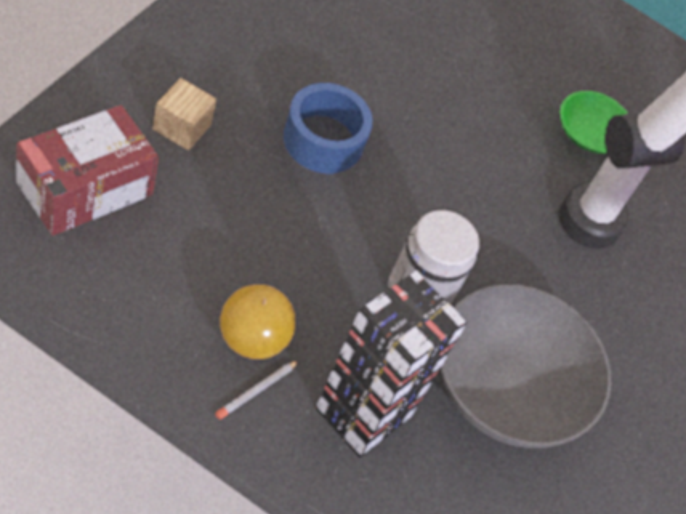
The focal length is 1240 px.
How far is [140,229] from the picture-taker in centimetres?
135.2

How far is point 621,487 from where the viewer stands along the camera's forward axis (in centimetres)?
130.6

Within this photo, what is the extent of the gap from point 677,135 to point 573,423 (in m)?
0.33

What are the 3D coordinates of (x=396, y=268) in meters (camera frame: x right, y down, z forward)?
(0.058, 0.012, 1.347)

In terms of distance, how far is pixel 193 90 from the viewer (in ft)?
4.63

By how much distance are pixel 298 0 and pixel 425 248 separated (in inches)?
18.45

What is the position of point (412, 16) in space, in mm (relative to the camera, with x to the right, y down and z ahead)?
(91, -315, 1621)

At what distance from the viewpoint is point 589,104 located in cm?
158.5

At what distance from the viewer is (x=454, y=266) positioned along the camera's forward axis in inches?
50.47

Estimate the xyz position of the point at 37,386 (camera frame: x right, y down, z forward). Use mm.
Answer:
(-530, 226, 2185)

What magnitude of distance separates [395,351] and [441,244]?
217 mm

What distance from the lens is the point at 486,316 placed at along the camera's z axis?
53.32 inches

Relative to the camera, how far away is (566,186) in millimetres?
1519

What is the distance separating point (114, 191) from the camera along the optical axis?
1.33m

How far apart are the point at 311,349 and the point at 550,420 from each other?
267 mm

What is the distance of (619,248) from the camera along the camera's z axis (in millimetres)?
1484
